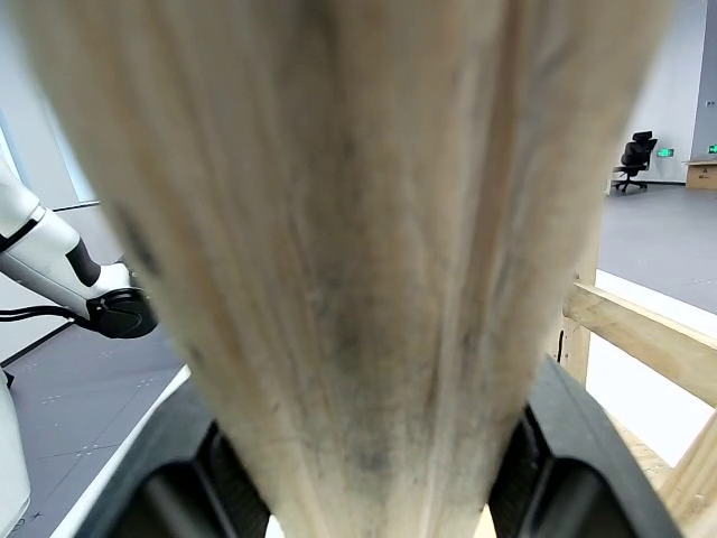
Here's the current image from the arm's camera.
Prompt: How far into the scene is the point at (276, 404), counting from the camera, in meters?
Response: 0.067 m

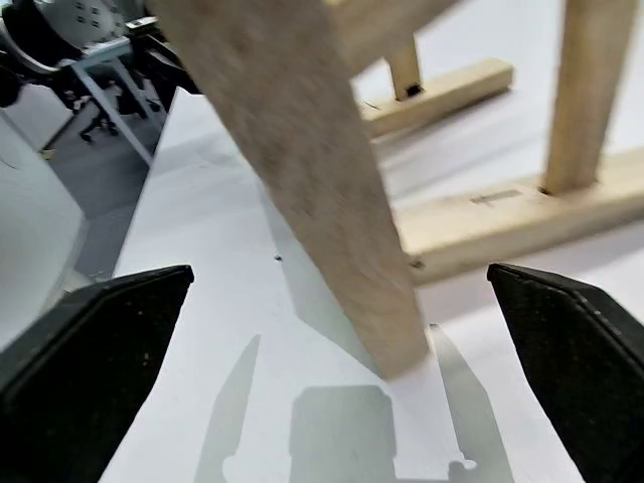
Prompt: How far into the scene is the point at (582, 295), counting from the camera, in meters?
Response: 0.067 m

